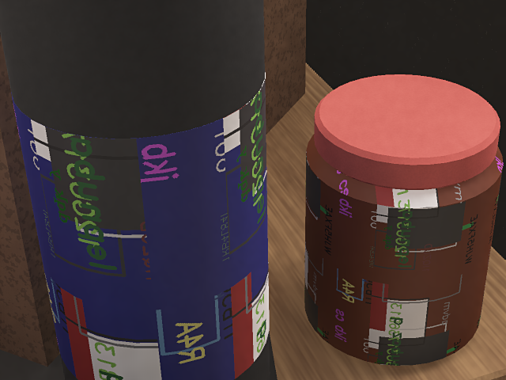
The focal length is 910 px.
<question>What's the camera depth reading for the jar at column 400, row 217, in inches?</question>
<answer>14.3</answer>
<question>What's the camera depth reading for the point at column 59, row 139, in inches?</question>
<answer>11.4</answer>
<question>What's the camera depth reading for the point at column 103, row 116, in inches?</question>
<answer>11.0</answer>
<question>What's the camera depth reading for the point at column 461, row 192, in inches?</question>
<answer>14.4</answer>
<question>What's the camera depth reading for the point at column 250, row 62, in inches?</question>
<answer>11.6</answer>
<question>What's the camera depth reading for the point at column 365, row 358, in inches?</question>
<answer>16.1</answer>
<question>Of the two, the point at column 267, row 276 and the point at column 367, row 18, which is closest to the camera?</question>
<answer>point at column 267, row 276</answer>
